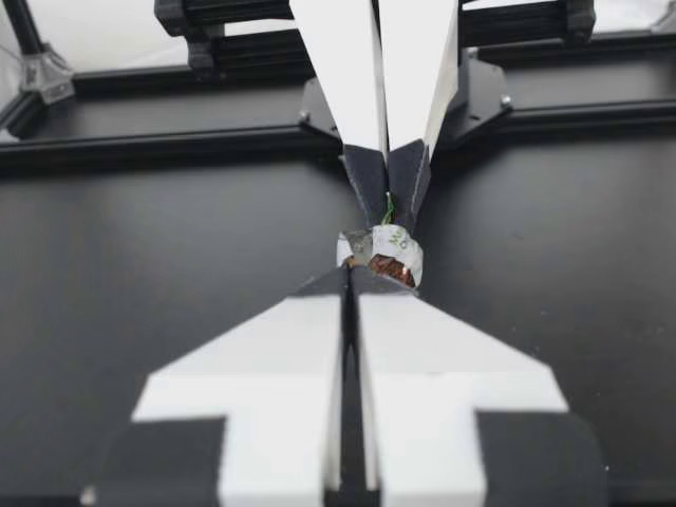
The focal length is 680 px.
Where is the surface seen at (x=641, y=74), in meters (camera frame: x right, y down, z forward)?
(0.289, -0.180, 0.689)

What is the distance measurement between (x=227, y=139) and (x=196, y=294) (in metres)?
0.207

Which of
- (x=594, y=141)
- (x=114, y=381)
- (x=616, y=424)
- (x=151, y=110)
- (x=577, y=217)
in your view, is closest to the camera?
(x=616, y=424)

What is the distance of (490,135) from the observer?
2.048ft

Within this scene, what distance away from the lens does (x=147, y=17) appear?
82.7 cm

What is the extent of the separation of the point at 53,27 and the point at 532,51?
569 mm

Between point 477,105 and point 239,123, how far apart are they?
0.247m

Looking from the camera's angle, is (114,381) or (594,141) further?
(594,141)

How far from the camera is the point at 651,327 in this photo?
0.418 meters

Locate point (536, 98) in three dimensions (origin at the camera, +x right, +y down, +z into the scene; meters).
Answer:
(0.176, -0.151, 0.672)

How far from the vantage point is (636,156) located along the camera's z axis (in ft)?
1.871

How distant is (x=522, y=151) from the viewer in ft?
1.955

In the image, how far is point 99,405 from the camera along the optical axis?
418 millimetres

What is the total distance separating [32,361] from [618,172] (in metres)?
0.467

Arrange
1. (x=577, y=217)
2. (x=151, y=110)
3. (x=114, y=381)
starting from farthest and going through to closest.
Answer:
(x=151, y=110) > (x=577, y=217) > (x=114, y=381)

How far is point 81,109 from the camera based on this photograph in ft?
2.538

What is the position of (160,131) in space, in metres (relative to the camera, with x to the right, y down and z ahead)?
(-0.208, -0.124, 0.705)

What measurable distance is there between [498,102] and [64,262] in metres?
0.400

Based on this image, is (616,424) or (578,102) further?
(578,102)

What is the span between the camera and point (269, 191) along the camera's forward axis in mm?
589

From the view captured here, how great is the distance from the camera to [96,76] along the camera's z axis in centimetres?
80.4

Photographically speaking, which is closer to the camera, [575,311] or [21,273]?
[575,311]

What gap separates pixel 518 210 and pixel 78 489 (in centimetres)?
36.0
